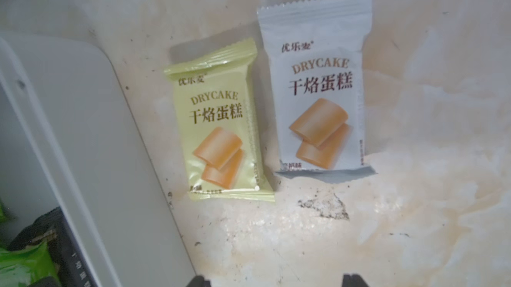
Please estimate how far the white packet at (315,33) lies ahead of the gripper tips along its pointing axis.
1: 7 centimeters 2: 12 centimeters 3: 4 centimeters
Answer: 1
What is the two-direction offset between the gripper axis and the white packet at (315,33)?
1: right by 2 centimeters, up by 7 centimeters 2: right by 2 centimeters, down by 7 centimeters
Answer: 1
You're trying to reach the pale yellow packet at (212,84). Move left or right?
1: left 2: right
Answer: 1
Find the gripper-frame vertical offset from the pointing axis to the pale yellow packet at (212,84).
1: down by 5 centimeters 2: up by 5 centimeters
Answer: 2
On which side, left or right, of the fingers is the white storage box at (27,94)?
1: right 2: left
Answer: 2
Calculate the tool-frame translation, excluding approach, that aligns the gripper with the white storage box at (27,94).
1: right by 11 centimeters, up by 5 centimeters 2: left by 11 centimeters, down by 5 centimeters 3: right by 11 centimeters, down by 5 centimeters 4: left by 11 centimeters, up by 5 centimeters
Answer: 4
